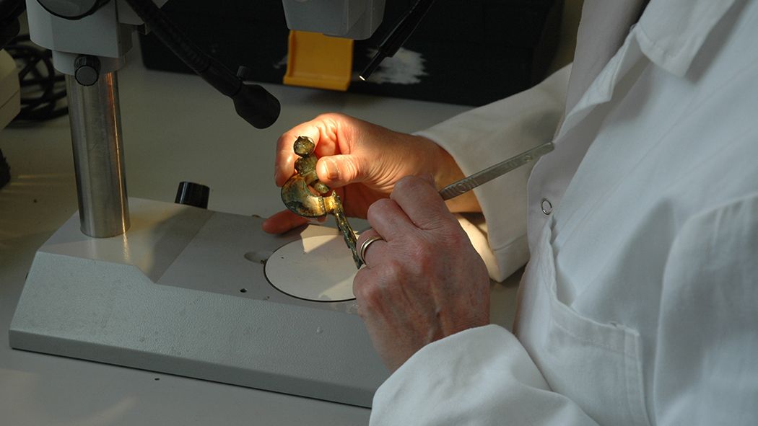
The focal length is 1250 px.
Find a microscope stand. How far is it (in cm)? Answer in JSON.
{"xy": [191, 307], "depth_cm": 102.1}
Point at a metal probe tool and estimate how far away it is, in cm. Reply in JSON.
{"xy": [494, 171], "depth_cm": 98.4}
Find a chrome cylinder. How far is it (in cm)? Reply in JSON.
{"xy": [97, 156], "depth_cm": 105.4}
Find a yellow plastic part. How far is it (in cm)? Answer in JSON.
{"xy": [319, 61], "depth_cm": 146.6}
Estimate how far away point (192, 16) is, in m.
1.45
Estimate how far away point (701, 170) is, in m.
0.77
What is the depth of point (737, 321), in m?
0.75
